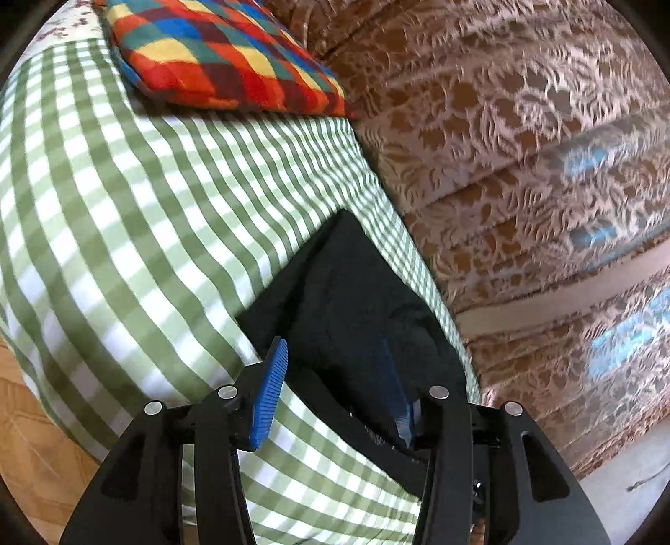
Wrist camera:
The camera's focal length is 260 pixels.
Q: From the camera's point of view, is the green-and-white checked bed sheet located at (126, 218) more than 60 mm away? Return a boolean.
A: True
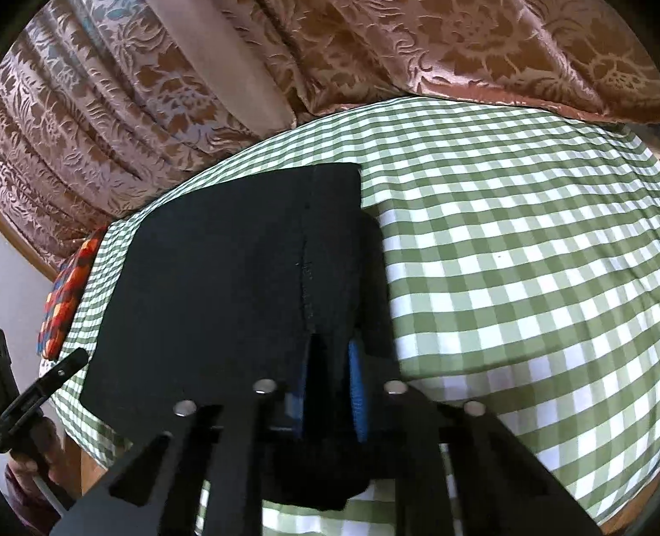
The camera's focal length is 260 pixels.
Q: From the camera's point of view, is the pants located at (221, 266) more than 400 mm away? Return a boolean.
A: False
